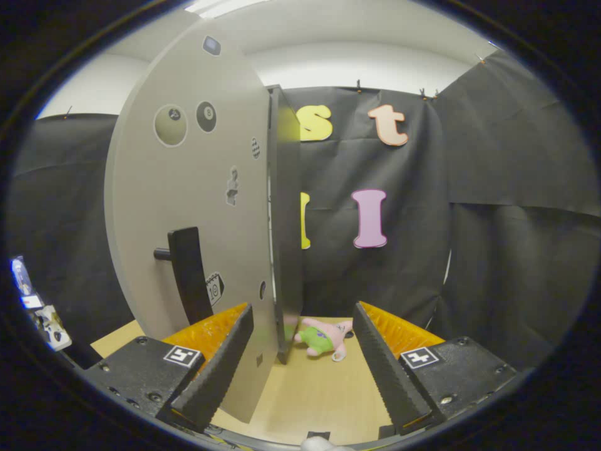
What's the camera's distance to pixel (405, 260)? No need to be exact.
91 centimetres

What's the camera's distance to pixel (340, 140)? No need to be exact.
90 centimetres

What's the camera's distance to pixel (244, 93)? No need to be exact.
30 centimetres

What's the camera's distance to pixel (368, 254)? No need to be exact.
94 centimetres

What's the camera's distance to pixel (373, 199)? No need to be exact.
91 centimetres

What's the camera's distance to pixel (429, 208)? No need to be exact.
86 centimetres

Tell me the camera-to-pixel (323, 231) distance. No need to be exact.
96 centimetres

